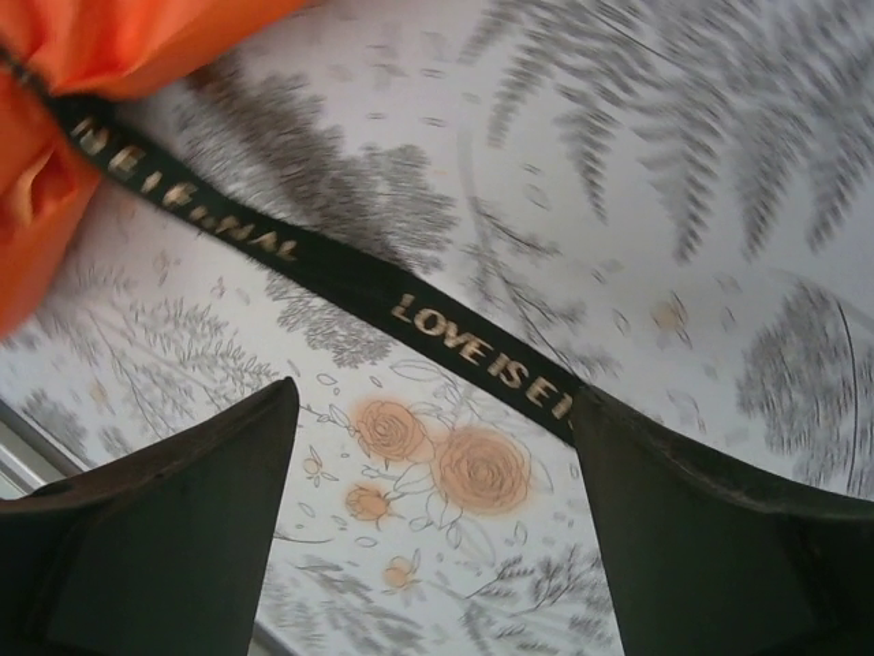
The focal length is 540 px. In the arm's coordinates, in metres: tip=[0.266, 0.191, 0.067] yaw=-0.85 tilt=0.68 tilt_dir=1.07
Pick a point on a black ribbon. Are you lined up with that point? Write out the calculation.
Black ribbon: pixel (374, 290)
Going straight down, the gripper lands at: (474, 344)
Gap right in the picture ≈ -0.038 m
Gap up in the picture ≈ 0.019 m
Picture right, in the arm's axes = (cos(yaw), sin(yaw)) = (cos(-0.85), sin(-0.85)) = (0.660, -0.751)
Picture up, in the arm's axes = (-sin(yaw), cos(yaw)) = (0.751, 0.660)
Move = gap right × picture right + gap up × picture up = -0.038 × (0.660, -0.751) + 0.019 × (0.751, 0.660) = (-0.011, 0.041) m
Target = tip + move = (0.266, 0.191) + (-0.011, 0.041) = (0.255, 0.232) m
Distance to move = √((-0.011)² + 0.041²) = 0.042 m
Lined up (within 0.02 m)? 0.042 ≥ 0.02, so no
